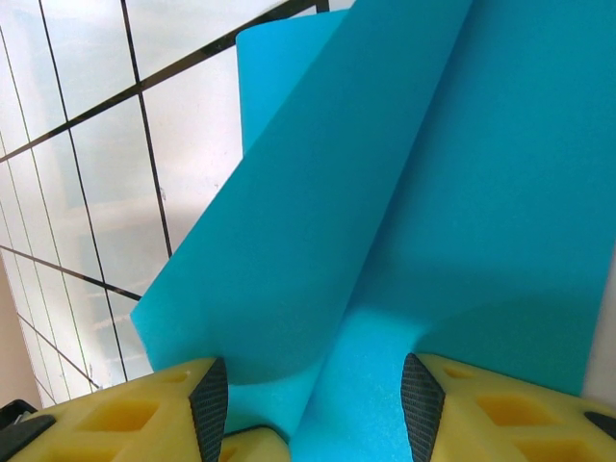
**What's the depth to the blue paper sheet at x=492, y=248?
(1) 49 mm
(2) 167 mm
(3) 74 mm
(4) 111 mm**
(3) 74 mm

